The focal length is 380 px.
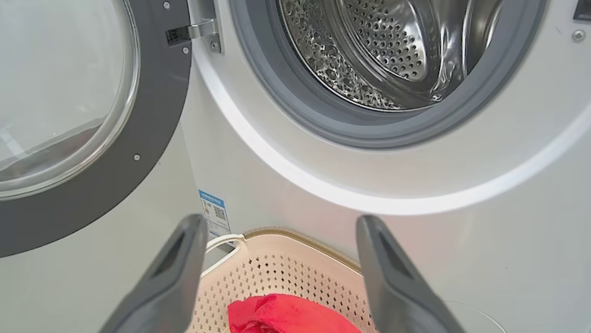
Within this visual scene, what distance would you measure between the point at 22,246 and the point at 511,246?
19.55 inches

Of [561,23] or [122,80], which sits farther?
[122,80]

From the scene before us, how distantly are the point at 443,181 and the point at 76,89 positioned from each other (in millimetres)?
378

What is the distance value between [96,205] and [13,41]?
0.190 metres

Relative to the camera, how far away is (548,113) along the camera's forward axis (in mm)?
323

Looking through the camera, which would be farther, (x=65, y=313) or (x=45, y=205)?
(x=65, y=313)

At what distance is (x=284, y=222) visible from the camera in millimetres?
561

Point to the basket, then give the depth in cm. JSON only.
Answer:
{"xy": [283, 271], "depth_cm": 57.3}

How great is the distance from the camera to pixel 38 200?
37.9 cm

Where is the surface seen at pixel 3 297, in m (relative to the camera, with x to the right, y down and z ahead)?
(-0.523, 0.234, 0.627)

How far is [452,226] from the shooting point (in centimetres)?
40.1

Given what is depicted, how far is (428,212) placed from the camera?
1.346 ft

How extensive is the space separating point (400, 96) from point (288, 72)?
0.326 meters

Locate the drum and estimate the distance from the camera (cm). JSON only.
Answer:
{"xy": [384, 21], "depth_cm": 72.5}

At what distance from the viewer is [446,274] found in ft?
1.428

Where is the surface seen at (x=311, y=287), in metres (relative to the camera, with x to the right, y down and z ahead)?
(0.023, 0.176, 0.554)

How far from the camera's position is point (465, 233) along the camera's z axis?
39.7cm

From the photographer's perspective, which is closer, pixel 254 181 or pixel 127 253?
pixel 254 181

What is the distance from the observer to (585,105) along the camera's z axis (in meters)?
0.304
